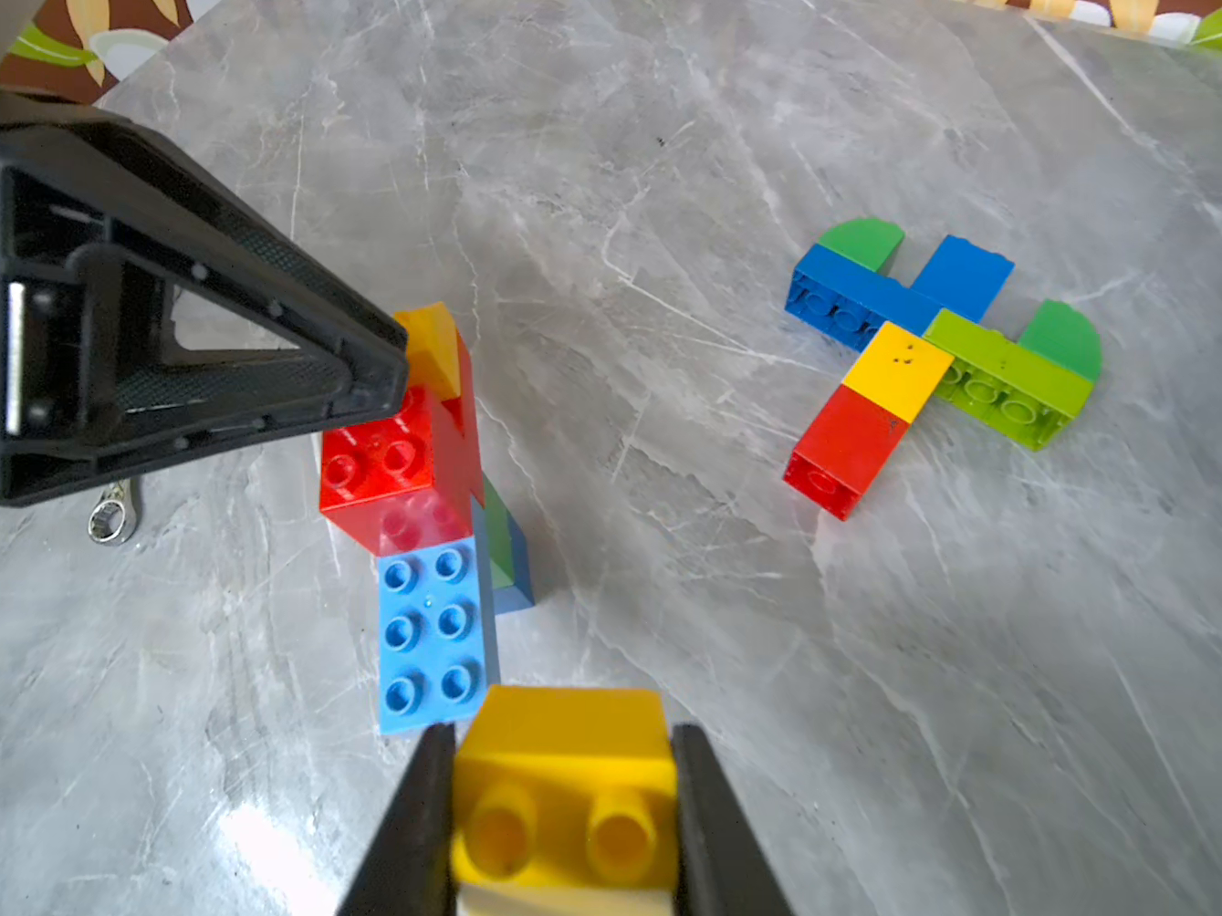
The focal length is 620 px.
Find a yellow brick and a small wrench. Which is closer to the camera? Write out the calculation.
Yellow brick: at (895, 374), depth ~ 26.8 cm
Small wrench: at (117, 522), depth ~ 32.7 cm
Compare the depths: 26.8 < 32.7
Closer to the camera: yellow brick
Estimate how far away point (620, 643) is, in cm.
26.5
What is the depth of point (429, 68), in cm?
47.2
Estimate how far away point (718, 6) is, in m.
0.453
